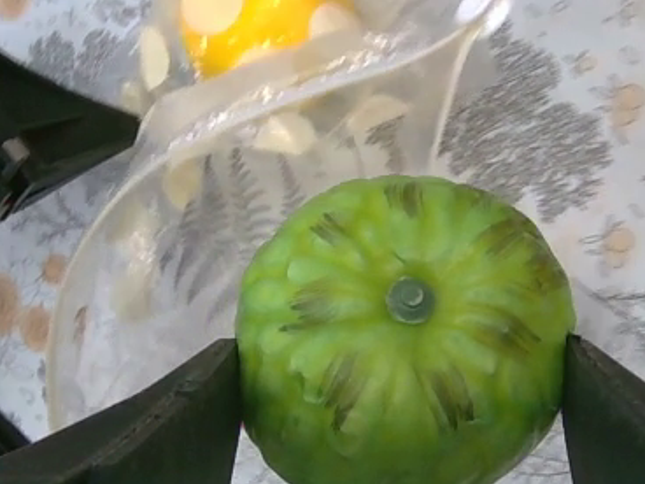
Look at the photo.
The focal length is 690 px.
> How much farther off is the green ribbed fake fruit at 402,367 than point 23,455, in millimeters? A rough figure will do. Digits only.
35
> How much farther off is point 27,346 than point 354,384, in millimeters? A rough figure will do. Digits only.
326
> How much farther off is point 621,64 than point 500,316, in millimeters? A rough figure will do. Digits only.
149
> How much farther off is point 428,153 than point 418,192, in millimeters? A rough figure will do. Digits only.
166
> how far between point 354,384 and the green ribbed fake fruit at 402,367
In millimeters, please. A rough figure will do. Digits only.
9
